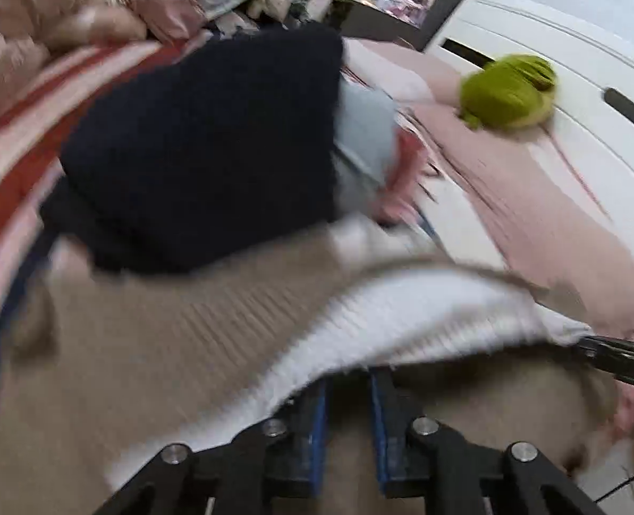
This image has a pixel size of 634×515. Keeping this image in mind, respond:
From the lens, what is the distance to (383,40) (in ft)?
4.106

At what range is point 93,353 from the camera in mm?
128

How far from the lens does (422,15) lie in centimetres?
119.9

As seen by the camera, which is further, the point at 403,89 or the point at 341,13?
the point at 341,13

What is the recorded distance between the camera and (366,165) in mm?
284

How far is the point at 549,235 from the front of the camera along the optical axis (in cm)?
38.7

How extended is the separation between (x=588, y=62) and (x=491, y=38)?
45.7 centimetres

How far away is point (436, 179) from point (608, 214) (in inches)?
19.42

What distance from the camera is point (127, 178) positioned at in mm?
196

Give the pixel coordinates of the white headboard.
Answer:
[616,96]

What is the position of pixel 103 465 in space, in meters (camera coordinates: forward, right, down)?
(0.096, -0.094, 0.085)

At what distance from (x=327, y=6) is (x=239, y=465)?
1.893 metres

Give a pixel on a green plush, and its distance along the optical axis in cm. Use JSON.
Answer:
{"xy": [510, 91], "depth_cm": 58.4}

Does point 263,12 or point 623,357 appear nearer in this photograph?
point 623,357

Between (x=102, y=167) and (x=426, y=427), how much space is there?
0.251 m

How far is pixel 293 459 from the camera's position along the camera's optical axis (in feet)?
0.217

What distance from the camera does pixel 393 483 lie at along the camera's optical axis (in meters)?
0.056

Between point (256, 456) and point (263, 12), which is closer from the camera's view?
point (256, 456)

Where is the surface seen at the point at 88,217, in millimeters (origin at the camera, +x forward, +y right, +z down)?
(202, -174, -33)
